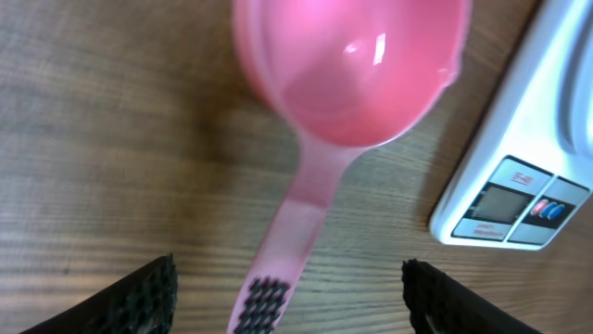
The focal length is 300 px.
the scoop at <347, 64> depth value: 11.6 centimetres
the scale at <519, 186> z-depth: 17.9 centimetres
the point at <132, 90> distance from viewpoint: 9.3 centimetres
